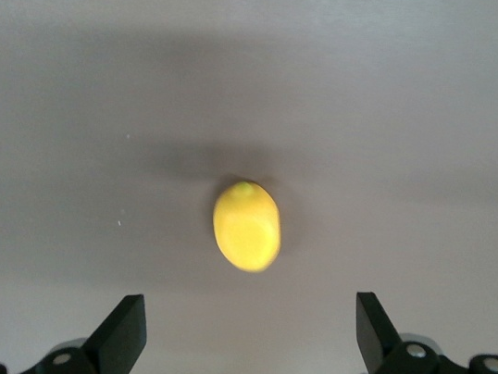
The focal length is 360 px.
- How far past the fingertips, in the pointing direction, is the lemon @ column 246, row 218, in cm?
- 16.1 centimeters
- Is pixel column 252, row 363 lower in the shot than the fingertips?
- Yes
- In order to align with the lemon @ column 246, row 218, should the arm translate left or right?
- Left
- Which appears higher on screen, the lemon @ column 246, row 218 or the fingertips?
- The lemon @ column 246, row 218
